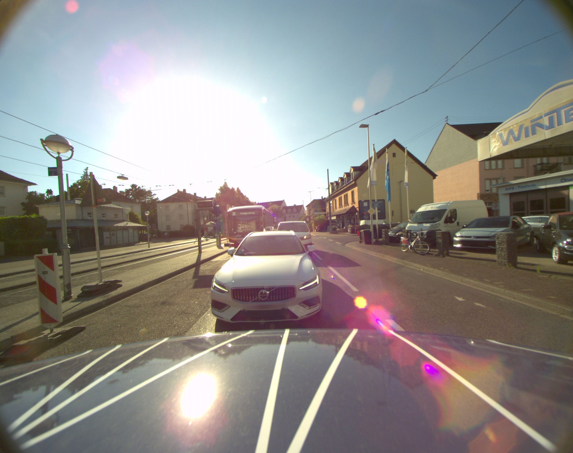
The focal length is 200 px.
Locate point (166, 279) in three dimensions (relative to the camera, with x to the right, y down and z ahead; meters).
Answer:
(-4.08, 1.70, 6.76)

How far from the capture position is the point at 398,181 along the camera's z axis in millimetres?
28912

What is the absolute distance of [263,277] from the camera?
127 inches

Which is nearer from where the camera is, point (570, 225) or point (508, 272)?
point (508, 272)

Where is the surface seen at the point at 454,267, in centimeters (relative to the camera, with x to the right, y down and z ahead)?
(568, 131, 685)

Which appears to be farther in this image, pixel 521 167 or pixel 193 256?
pixel 521 167

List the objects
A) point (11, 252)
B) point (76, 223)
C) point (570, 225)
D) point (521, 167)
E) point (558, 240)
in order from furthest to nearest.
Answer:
1. point (521, 167)
2. point (76, 223)
3. point (11, 252)
4. point (570, 225)
5. point (558, 240)

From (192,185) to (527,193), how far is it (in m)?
25.5

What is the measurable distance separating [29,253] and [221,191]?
41.2m

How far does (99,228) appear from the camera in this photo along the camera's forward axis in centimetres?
2496

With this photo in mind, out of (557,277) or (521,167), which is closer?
(557,277)

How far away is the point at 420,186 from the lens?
29.1m

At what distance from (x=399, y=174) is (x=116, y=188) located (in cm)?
7527

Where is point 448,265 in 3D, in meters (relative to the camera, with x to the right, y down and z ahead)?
(5.82, 1.32, 7.25)

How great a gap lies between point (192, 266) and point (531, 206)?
86.1 ft

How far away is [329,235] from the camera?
97.4 feet

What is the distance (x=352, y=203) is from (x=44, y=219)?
119ft

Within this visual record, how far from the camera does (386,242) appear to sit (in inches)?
508

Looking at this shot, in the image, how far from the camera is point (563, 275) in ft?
17.5

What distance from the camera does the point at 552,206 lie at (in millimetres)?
16887

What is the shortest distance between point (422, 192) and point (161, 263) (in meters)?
32.8

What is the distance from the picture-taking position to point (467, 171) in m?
30.9

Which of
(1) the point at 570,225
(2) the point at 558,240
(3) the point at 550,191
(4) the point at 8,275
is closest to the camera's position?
(2) the point at 558,240
